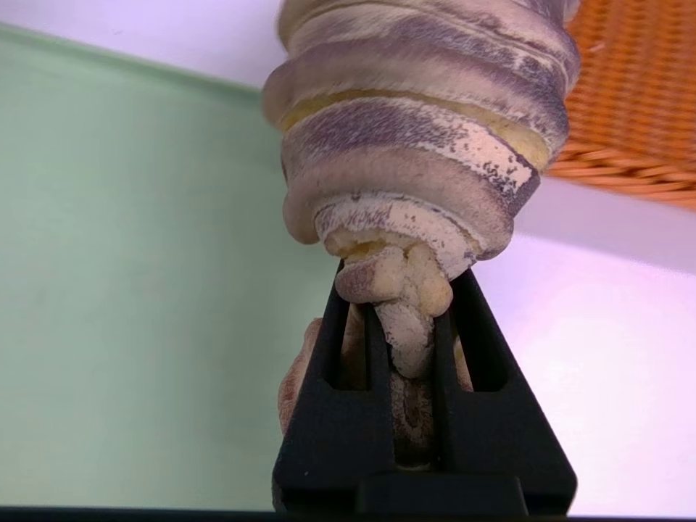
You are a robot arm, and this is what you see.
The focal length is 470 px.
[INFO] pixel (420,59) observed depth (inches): 4
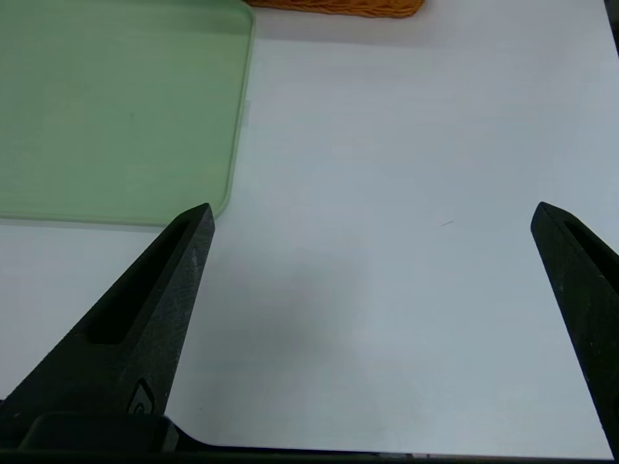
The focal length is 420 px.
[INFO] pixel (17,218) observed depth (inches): 15
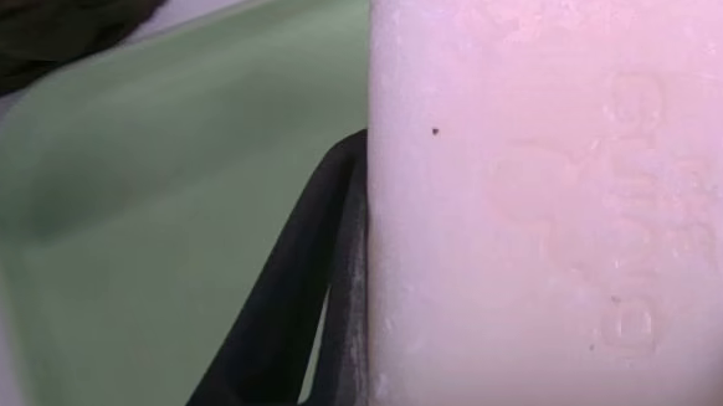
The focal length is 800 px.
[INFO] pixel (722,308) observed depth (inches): 4
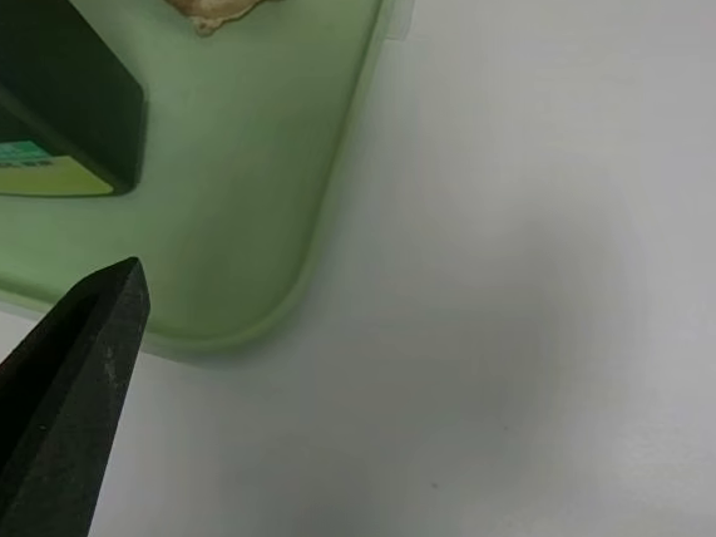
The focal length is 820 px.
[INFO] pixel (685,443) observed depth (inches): 9
